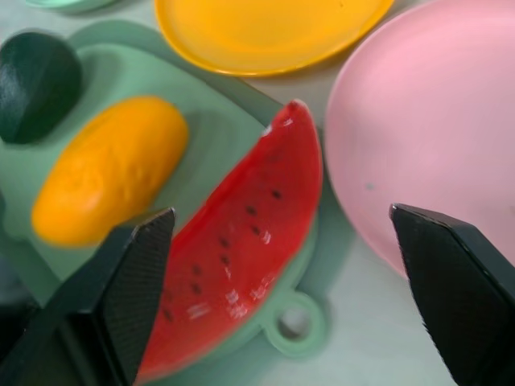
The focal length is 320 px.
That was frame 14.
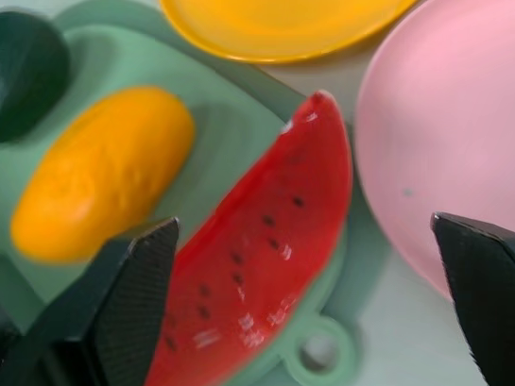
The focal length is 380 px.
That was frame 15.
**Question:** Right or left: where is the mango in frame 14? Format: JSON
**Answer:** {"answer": "left"}

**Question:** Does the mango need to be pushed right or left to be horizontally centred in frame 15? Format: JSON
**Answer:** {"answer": "right"}

